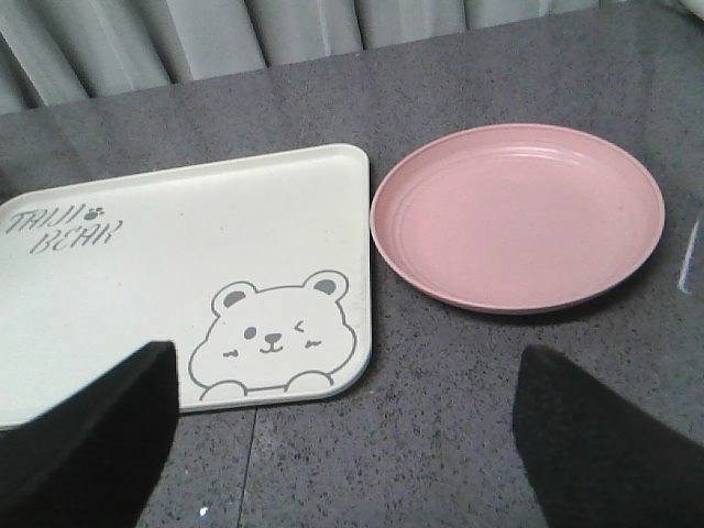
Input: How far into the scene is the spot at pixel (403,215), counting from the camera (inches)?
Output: 17.1 in.
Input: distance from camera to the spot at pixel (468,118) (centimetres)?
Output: 53.7 cm.
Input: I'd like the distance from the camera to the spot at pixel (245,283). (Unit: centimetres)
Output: 42.4 cm.
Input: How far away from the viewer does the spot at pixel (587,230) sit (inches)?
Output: 15.3 in.
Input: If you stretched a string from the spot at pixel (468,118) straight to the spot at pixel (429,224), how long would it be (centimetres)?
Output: 16.5 cm.
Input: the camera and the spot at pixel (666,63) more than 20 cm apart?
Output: Yes.
